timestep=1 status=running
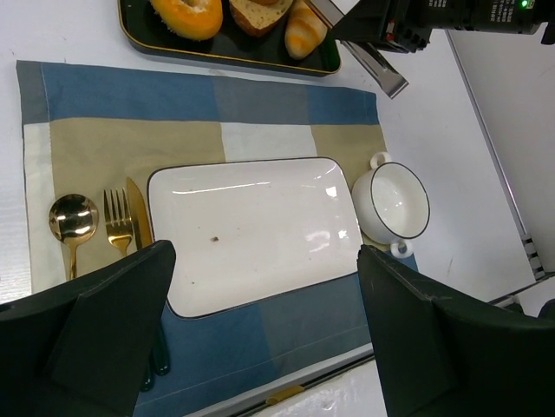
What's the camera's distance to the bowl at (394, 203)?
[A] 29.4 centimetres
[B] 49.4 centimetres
[B]
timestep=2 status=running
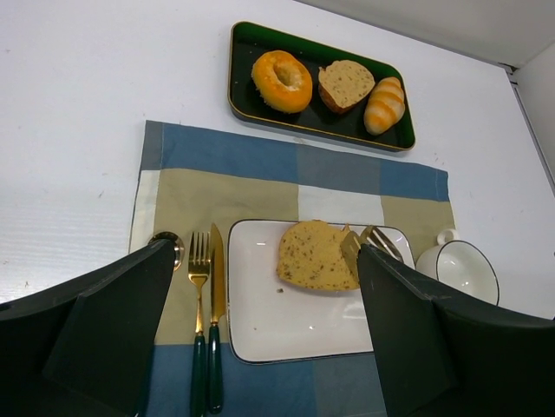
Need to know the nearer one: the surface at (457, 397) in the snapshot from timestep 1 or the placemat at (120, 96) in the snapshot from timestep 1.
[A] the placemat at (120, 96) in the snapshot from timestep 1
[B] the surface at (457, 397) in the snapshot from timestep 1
[B]
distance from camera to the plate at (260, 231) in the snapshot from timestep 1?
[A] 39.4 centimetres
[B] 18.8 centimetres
[A]
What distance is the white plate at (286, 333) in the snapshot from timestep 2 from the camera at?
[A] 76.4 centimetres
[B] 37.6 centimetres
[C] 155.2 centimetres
[B]
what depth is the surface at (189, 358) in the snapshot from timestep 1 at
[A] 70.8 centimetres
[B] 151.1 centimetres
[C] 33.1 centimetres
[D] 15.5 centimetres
[C]
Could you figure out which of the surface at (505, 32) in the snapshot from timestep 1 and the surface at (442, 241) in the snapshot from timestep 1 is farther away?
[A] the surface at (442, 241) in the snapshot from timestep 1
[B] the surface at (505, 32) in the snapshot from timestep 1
[A]
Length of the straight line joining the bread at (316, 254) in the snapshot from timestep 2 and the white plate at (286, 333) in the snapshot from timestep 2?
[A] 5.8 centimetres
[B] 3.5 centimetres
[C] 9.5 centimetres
[C]
